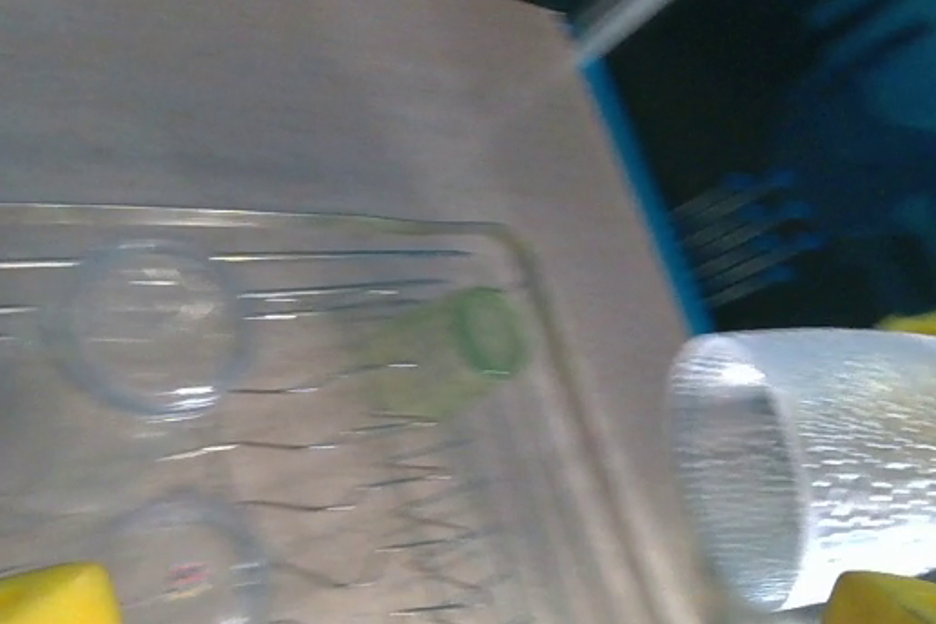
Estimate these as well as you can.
**If the photo were rotated 90 degrees clockwise, would the green cup at (467, 340) appear below or above the held cup at (820, 476)?**
above

**Sliding the held cup at (820, 476) toward the green cup at (467, 340)? Push it right or left, as the camera sees it?**
left

**Measuring in pixels up from the bottom edge of the photo, is the held cup at (820, 476) at a greater height than the green cup at (467, 340)?**
no

**A rangefinder aimed at the held cup at (820, 476) accidentally measured the green cup at (467, 340) instead. Is the resulting reading for the held cup at (820, 476) too low or too high?**
too high

